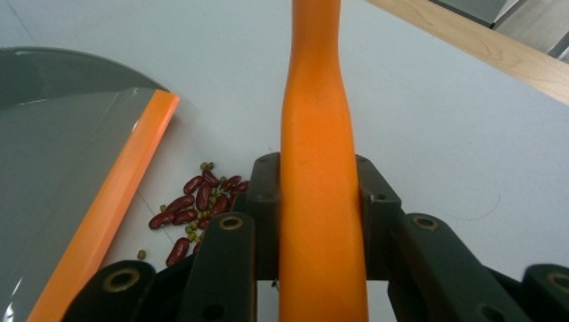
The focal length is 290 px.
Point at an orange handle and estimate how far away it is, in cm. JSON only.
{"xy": [322, 264], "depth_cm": 7.3}
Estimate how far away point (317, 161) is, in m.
0.089
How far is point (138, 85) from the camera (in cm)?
23.3
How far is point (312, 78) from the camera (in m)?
0.107
